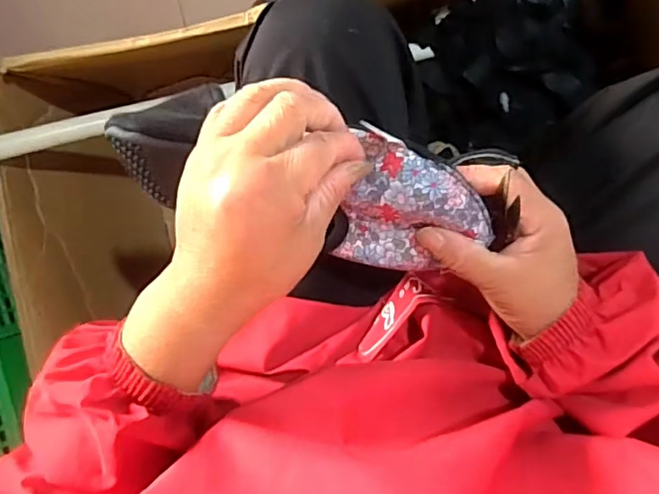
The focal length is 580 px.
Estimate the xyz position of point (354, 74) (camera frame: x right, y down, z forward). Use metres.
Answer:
(0.018, -0.122, 0.408)

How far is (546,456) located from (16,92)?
0.64 m

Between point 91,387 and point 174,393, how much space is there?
4.3cm

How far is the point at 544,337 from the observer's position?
35.9 cm

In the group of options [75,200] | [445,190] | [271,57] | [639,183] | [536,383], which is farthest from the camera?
[75,200]

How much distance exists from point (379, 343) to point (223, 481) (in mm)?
168

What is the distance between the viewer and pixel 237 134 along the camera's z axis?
0.29 m

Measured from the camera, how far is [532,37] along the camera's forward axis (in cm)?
71.4

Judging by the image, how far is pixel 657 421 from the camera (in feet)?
1.10

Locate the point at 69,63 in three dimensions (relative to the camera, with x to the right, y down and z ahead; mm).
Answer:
(-275, -195, 612)

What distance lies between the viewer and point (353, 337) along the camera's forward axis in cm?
43.3

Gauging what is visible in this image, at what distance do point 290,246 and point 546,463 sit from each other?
0.20 m

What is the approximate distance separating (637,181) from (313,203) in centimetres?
29.3

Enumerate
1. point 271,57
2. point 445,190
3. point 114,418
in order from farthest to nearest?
point 271,57 > point 445,190 > point 114,418

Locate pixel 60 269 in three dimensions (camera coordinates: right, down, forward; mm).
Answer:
(-315, 26, 676)

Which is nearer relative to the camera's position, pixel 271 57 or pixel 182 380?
pixel 182 380

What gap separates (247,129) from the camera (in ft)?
0.95

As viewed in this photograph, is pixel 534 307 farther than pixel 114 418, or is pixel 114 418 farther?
pixel 534 307

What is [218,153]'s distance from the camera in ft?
0.96

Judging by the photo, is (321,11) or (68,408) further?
(321,11)

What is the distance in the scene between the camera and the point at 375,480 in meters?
0.26

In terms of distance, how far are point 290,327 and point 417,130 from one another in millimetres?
206

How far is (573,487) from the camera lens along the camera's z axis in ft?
1.05
